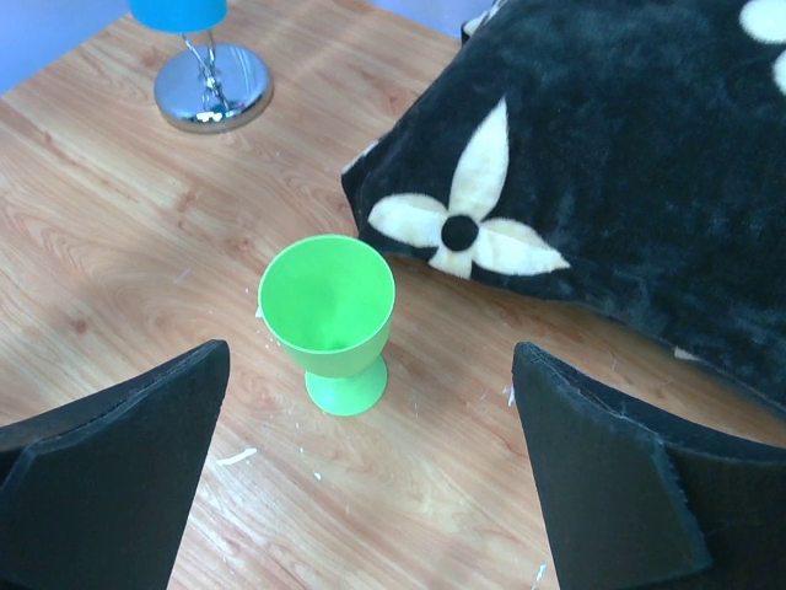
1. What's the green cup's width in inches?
3.0 inches
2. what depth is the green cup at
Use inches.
13.5 inches
